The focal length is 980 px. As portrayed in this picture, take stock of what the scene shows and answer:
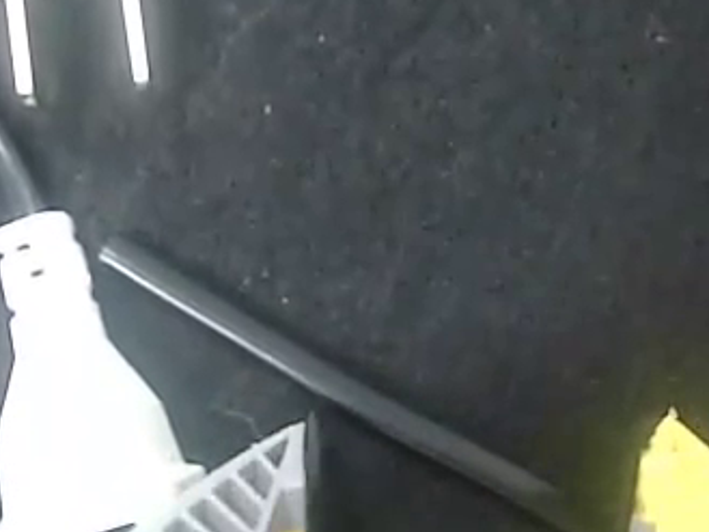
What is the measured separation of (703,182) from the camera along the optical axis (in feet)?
0.411

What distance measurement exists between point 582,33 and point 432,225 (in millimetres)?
31

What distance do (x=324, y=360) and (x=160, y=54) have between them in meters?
0.043

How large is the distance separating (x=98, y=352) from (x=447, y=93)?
5.3 centimetres

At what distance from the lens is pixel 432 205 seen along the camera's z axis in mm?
125

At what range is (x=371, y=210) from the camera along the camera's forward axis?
0.125 m

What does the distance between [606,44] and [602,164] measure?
0.60 inches

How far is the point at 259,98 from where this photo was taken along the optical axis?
4.92 inches

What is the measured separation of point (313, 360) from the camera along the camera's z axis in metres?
0.124

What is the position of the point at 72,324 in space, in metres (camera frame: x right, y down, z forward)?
(-0.033, 0.007, 0.117)

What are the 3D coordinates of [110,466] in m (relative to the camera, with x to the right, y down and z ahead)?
(-0.028, 0.023, 0.113)

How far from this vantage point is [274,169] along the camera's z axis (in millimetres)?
125

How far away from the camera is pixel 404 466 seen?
0.409 feet

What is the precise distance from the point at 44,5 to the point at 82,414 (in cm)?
5.0

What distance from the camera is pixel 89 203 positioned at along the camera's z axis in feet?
0.408

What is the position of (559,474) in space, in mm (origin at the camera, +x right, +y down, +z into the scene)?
(27, 27, 125)

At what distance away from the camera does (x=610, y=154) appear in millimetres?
125
